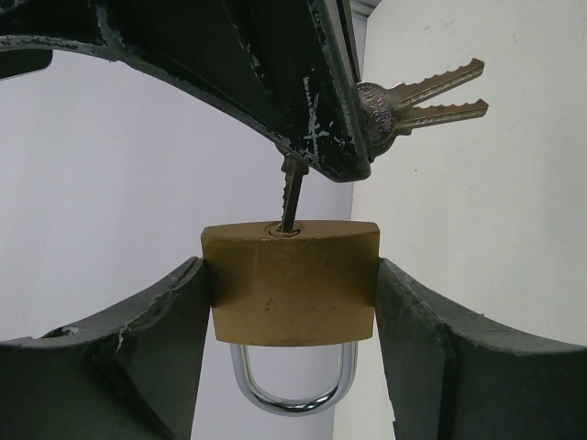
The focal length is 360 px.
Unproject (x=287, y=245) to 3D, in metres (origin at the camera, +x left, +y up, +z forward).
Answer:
(0.002, -0.008, 0.129)

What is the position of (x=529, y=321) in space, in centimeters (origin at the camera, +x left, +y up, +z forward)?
(-21.6, -8.9, 32.5)

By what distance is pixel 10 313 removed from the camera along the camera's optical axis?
0.529 meters

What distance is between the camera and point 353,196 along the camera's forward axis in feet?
2.289

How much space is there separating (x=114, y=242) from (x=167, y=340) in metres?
0.558

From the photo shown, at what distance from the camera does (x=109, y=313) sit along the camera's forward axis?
8.8cm

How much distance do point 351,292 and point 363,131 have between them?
6.1 centimetres

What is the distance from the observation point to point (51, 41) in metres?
0.102

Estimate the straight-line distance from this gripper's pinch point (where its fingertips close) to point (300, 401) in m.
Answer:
0.072

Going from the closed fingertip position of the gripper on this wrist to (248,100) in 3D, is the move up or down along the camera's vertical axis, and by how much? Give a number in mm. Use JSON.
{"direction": "up", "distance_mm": 56}

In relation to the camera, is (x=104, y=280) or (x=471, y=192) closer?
(x=471, y=192)

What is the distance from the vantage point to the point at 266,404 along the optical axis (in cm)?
16.8

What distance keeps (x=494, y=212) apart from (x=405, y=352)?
13.25 inches

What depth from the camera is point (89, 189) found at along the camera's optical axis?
0.584 metres

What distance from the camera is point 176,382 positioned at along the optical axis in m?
0.100

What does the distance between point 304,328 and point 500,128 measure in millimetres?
364

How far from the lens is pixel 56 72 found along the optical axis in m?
0.589

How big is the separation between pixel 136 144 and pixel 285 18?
59.2 centimetres

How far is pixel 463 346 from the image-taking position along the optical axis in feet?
0.218

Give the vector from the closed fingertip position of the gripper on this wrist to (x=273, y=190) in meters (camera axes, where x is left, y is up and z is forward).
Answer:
(0.038, 0.081, 0.529)

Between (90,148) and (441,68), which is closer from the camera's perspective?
(441,68)

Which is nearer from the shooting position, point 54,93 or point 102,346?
point 102,346

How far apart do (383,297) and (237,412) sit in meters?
0.586

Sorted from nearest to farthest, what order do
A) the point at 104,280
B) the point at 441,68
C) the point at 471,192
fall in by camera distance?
the point at 471,192 < the point at 441,68 < the point at 104,280

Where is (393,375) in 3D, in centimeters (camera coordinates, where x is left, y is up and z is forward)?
(-3.2, -4.9, 11.5)

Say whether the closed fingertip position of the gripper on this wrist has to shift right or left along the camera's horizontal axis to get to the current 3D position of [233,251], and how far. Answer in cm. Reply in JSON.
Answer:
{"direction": "left", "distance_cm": 2.2}

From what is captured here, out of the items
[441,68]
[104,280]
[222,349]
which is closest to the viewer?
[441,68]
